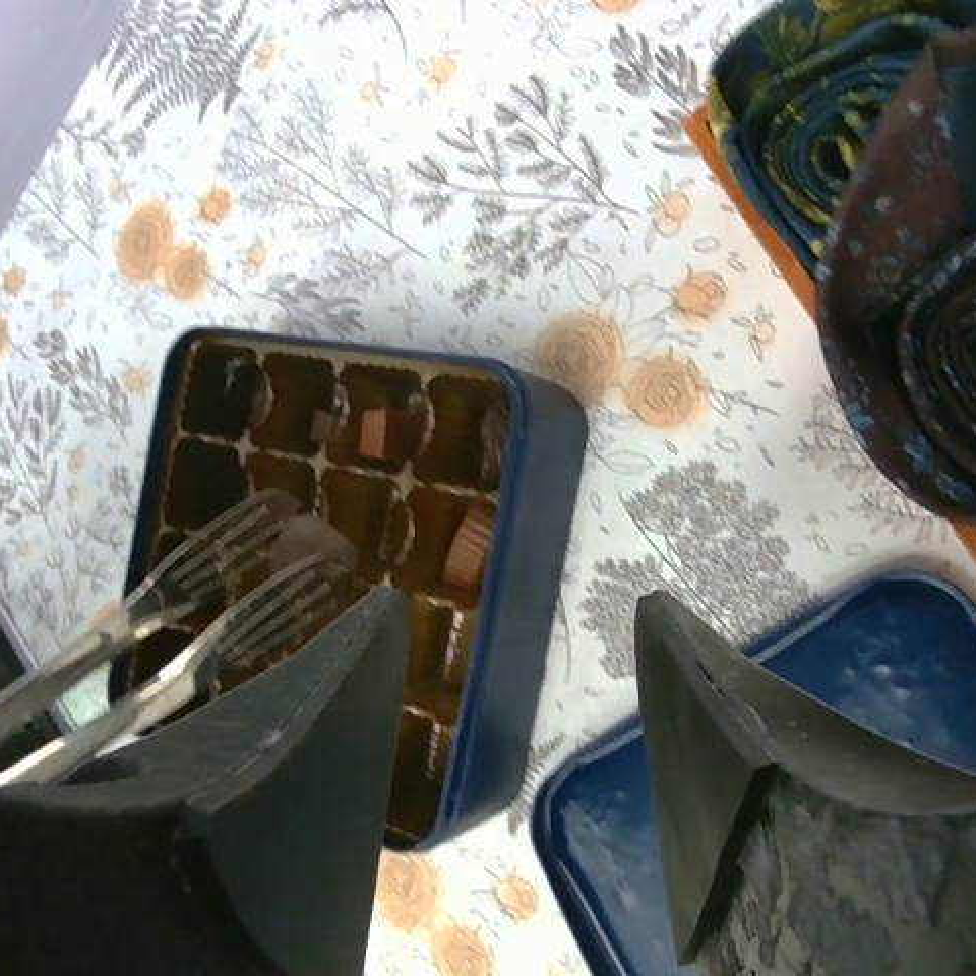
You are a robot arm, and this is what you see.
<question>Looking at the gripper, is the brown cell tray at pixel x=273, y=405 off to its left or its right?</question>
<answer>Left.</answer>
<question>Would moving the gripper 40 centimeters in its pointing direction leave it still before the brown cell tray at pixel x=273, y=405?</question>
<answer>No.</answer>
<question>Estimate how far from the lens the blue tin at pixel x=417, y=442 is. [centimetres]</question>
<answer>34.5 centimeters.</answer>
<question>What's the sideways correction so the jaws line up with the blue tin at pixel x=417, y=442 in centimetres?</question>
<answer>4.1 centimeters left.</answer>
